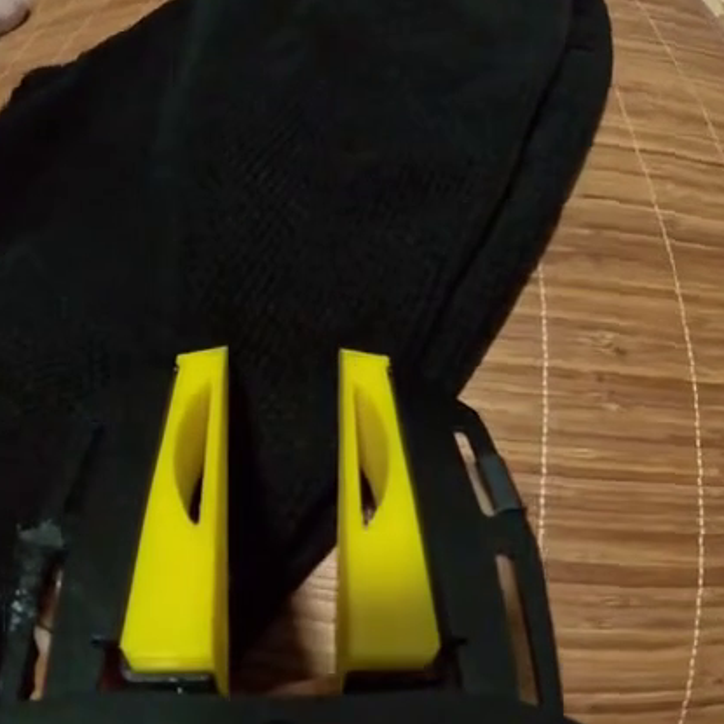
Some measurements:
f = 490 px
Between the surface at (x=669, y=583) and the surface at (x=538, y=321), the greater distance from the camera belongs to the surface at (x=538, y=321).
The distance between the lens and the surface at (x=688, y=524) is 0.17m.
The surface at (x=30, y=51) has a depth from the camera of 0.37m.
The range from the camera to the surface at (x=614, y=564) is 0.17m.
